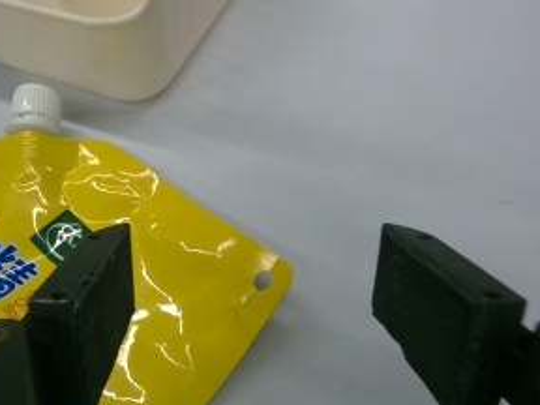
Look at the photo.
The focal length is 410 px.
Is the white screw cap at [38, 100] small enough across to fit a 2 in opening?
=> yes
